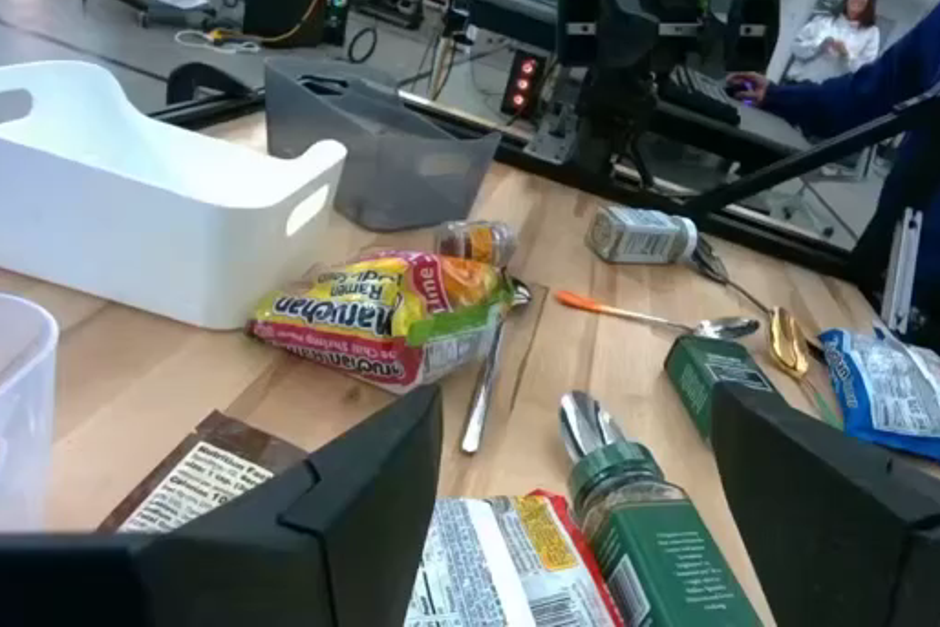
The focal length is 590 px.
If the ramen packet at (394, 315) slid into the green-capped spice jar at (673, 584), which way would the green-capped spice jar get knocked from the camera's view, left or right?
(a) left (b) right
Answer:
b
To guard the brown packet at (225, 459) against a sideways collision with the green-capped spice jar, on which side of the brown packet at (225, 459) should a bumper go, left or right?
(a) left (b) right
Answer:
b
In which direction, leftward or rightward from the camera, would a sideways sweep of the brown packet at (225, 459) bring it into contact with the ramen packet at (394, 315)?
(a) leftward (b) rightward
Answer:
b
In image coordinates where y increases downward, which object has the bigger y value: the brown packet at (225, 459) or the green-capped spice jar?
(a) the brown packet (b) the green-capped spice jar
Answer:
b
